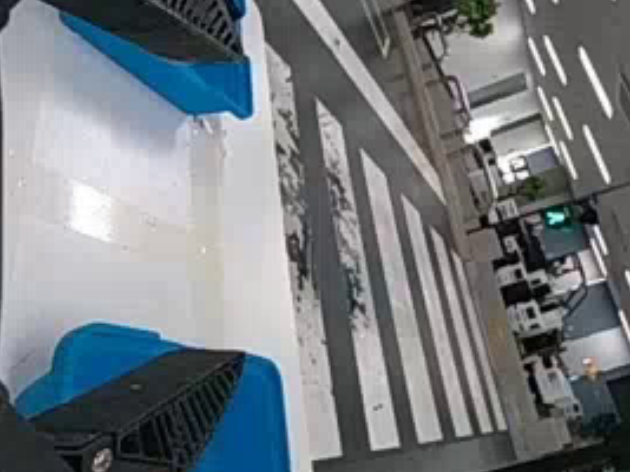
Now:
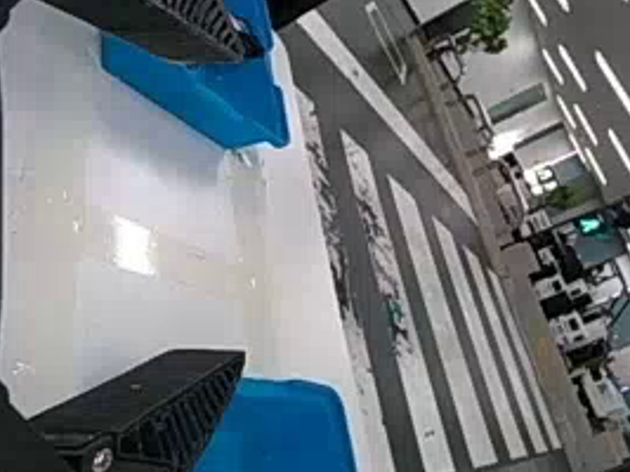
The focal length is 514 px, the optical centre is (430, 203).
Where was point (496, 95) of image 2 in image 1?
[478, 80]
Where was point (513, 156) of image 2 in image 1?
[488, 142]
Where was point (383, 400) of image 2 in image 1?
[334, 370]
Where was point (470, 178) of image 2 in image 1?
[443, 159]
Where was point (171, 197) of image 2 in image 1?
[124, 159]
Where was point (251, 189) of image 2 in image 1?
[210, 158]
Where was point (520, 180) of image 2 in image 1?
[493, 167]
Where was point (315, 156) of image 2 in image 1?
[286, 124]
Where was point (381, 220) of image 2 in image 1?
[349, 194]
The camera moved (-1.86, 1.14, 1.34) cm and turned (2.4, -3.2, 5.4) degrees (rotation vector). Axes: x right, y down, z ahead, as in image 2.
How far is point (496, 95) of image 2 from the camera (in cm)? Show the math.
In image 1: (478, 80)
Lens distortion: small
With the camera's turn undone = (478, 80) rotated by (-2.4, 3.2, -5.4) degrees = (496, 97)
Shift in y = 97 - 95 = 2 px, too small to triangulate
Depth by eye ≈ 850.7 cm
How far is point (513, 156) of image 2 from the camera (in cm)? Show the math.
In image 1: (488, 142)
Lens distortion: small
With the camera's turn undone = (488, 142) rotated by (-2.4, 3.2, -5.4) degrees = (512, 157)
Shift in x = 512 - 513 = -1 px, too small to triangulate
Depth by eye ≈ 866.7 cm
